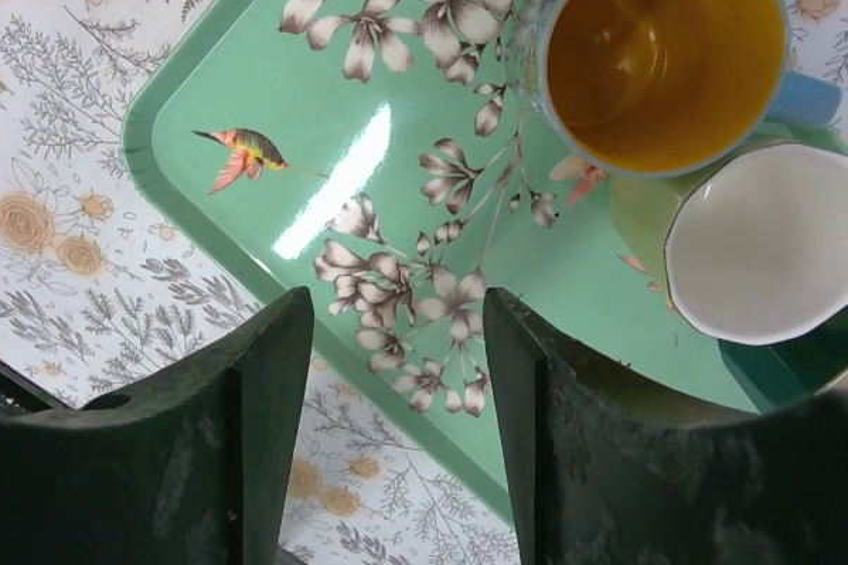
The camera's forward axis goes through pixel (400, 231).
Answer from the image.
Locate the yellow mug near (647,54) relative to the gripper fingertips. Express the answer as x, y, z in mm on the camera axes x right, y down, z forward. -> (132, -112, 141)
